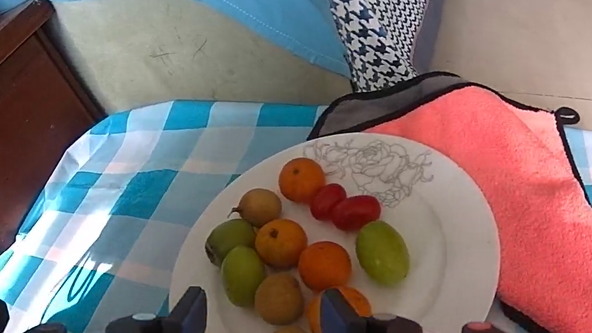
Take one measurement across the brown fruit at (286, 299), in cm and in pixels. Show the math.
Real size ~ 2.8 cm
Edge pixels: (254, 299), (304, 299)
Size in the image = 304 - 254 = 50 px
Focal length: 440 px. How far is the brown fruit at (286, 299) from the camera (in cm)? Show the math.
Distance = focal length * real size / size in the image = 440 * 2.8 / 50 = 24.6 cm
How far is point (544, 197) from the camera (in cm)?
20.2
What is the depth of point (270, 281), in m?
0.238
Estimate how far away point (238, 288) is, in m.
0.248
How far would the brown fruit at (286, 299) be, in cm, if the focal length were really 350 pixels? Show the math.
Distance = focal length * real size / size in the image = 350 * 2.8 / 50 = 19.6 cm
